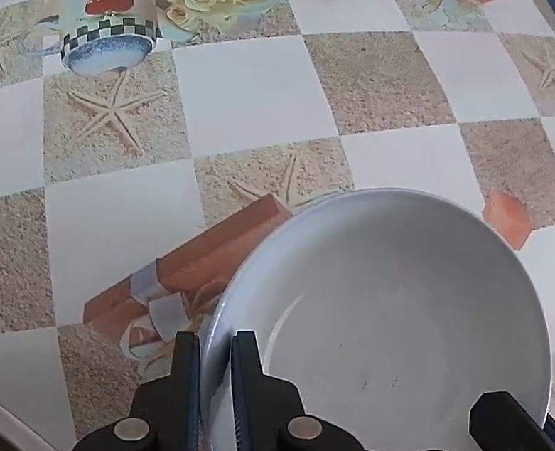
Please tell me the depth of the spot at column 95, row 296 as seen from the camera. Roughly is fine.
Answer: 16 cm
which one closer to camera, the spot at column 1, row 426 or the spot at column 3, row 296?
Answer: The spot at column 1, row 426
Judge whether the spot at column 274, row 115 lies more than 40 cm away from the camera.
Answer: No
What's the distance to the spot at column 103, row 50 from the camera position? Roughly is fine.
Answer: 19 cm
